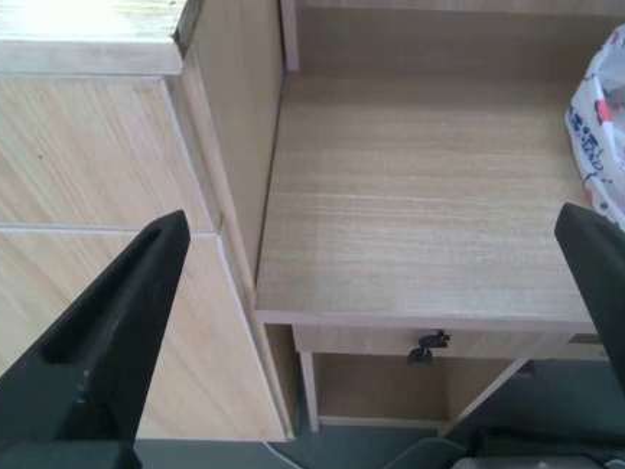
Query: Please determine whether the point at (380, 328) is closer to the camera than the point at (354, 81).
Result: Yes
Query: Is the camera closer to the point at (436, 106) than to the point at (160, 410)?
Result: Yes
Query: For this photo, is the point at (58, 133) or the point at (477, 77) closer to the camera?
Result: The point at (58, 133)
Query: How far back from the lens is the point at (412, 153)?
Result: Around 50.1cm
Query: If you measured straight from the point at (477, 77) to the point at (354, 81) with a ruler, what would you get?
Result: Around 14.9cm
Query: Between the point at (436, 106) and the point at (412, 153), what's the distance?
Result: Around 8.2cm
